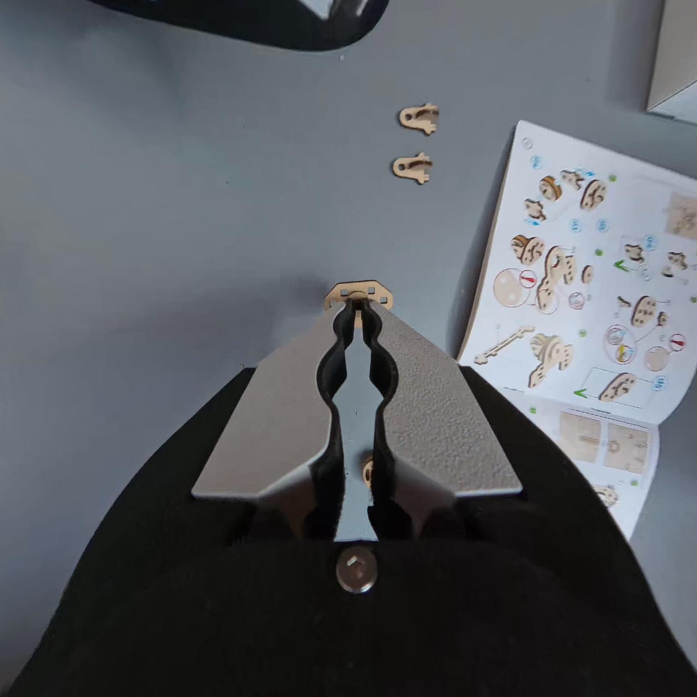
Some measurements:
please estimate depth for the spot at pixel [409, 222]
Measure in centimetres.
approx. 19.0 centimetres
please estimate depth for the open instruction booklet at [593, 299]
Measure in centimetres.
approx. 18.9 centimetres
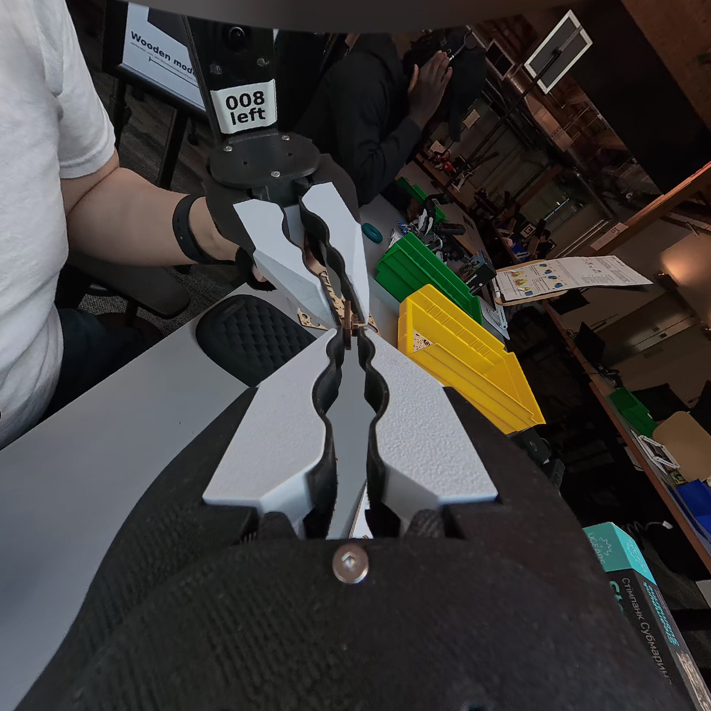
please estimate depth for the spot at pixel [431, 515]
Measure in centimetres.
approx. 6.0 centimetres
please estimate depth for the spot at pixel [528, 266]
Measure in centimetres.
approx. 126.6 centimetres
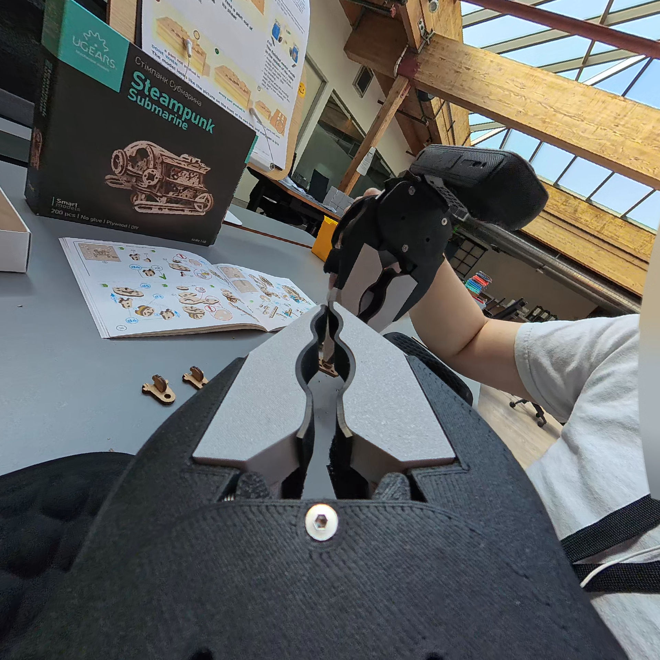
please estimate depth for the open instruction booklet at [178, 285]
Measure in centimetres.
approx. 27.9 centimetres
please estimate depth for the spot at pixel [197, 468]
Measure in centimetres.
approx. 6.3 centimetres
